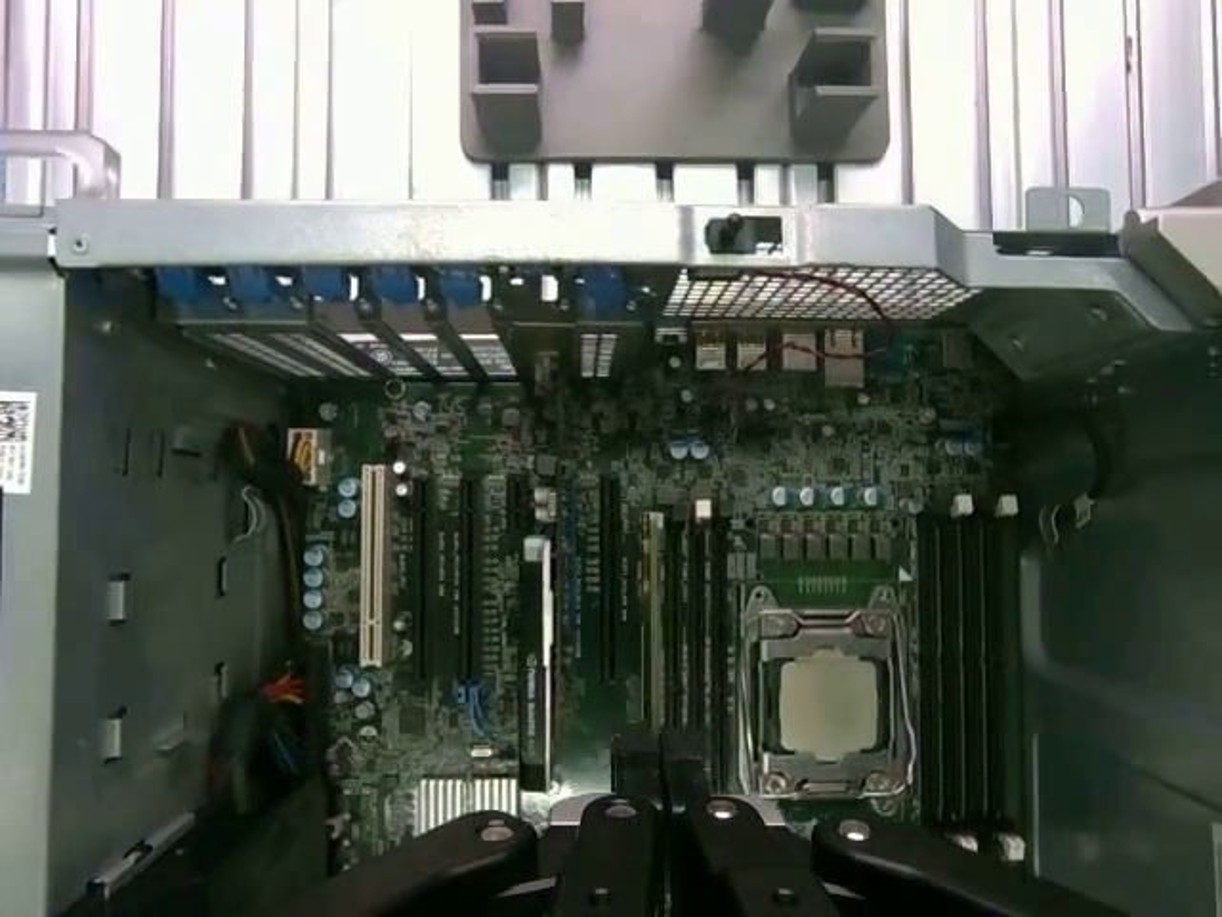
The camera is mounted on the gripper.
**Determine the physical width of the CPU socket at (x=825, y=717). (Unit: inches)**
3.0 in

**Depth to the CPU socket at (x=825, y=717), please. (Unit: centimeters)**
33.1 cm

